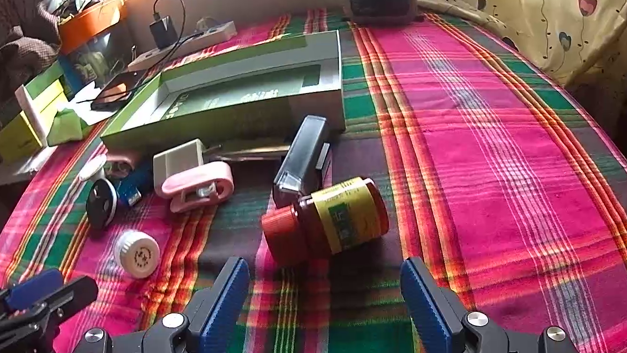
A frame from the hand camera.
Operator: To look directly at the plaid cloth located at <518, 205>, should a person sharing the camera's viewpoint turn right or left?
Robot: Right.
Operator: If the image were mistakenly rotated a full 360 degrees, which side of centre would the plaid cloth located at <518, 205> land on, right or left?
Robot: Right.
